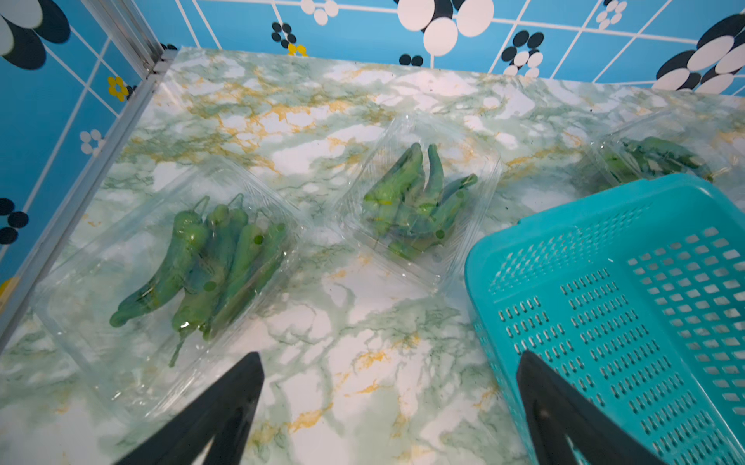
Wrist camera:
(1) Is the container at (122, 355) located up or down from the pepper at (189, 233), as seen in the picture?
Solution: Down.
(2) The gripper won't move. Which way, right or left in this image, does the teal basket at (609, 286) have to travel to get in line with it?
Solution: Left.
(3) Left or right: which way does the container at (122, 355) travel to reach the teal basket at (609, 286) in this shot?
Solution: Right.
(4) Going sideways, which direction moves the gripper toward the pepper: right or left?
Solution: Left.
